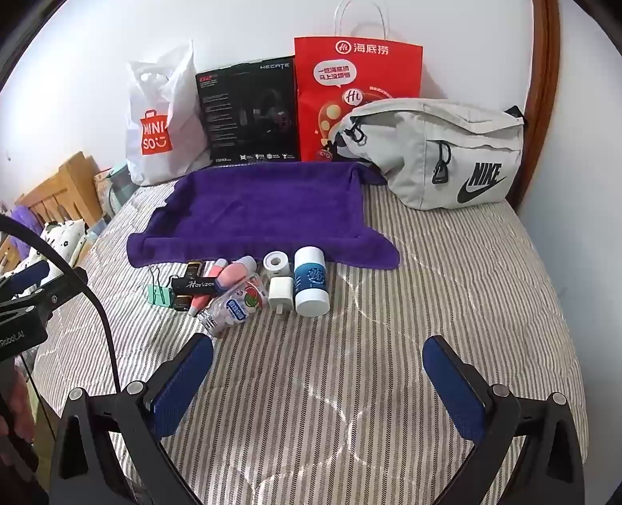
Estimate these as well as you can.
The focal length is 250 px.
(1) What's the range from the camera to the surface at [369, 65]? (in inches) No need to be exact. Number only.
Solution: 13
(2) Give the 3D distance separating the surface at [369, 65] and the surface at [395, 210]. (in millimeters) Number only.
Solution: 267
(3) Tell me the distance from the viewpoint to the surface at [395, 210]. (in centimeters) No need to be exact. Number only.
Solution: 38
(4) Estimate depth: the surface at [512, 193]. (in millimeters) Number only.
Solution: 506
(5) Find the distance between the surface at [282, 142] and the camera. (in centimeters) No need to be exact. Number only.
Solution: 48
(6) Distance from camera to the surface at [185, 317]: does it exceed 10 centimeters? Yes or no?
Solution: yes
